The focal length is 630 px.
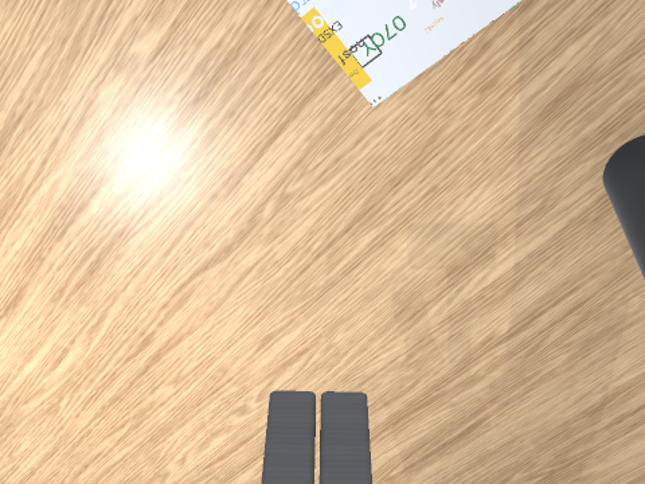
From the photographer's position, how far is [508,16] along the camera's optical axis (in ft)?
1.21

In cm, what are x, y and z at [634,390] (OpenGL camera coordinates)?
(27.9, -13.3, -56.5)

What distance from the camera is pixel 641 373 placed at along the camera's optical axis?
551mm

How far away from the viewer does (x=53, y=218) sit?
1.479ft

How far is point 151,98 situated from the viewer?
0.40 meters

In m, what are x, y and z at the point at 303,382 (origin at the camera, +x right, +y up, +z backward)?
(-0.017, -0.123, -0.555)

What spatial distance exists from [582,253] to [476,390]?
0.536 ft

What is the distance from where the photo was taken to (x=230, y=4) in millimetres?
364

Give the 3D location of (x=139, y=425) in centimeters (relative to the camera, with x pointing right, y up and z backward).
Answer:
(-17.0, -17.0, -58.8)

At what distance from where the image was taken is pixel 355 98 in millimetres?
399

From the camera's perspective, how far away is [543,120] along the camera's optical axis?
409mm

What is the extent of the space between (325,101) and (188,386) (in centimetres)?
29.2

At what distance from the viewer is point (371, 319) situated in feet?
1.68

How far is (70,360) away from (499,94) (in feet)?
1.32

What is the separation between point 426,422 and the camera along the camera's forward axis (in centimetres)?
58.9

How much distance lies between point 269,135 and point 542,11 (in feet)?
0.59
